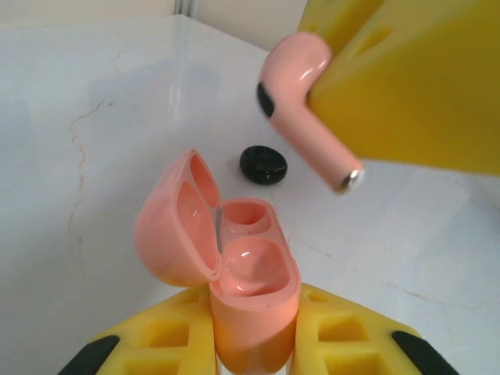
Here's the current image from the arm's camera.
Prompt: If this scene were split into depth-ordered layers for compositing, would the layer for the glossy pink earbud at (x=301, y=101) sit above the layer for the small black earbud at (x=263, y=163)? Return JSON.
Response: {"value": "yes"}

Prompt: First claim: the glossy pink earbud at (x=301, y=101) is not nearer the camera than the small black earbud at (x=263, y=163). Second claim: the small black earbud at (x=263, y=163) is not nearer the camera than the glossy pink earbud at (x=301, y=101). Which is mistaken, the second claim or the first claim? Return JSON.
Response: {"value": "the first claim"}

